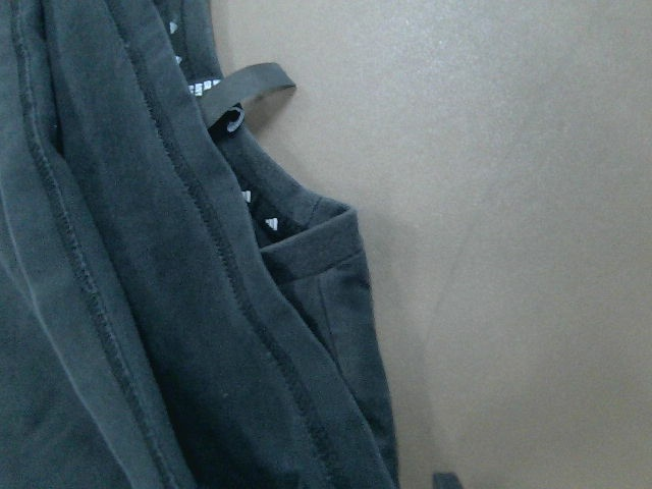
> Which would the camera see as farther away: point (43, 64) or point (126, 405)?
Point (43, 64).
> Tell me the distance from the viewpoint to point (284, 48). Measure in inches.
Approximately 8.2 in.
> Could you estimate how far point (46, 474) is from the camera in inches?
Approximately 6.8 in.
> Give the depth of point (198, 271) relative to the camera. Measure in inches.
Approximately 7.0 in.
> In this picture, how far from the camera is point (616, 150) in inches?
Approximately 6.4 in.
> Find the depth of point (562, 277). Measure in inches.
Approximately 6.2 in.
